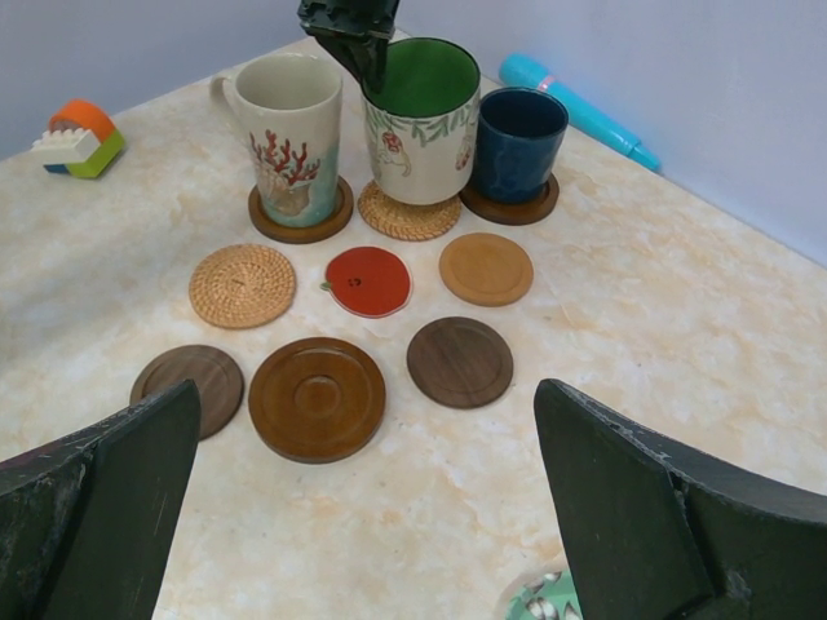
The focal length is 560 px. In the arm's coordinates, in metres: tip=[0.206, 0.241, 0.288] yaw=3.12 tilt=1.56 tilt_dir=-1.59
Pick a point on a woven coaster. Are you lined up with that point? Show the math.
Woven coaster: at (408, 213)
Going straight down, the gripper lands at: (359, 617)
Offset right in the image ≈ 0.041 m
Offset up in the image ≈ 0.371 m
Image right, in the arm's axes = (cos(yaw), sin(yaw)) = (cos(3.12), sin(3.12)) = (-1.000, 0.022)
Image up, in the arm's axes = (-sin(yaw), cos(yaw)) = (-0.022, -1.000)
Move = offset right × image right + offset up × image up = 0.041 × (-1.000, 0.022) + 0.371 × (-0.022, -1.000) = (-0.049, -0.370) m
New position = tip + move = (0.206, 0.241) + (-0.049, -0.370) = (0.157, -0.129) m
Distance to move = √((-0.049)² + (-0.370)²) = 0.373 m
Lined up (within 0.02 m)? 0.373 ≥ 0.02, so no
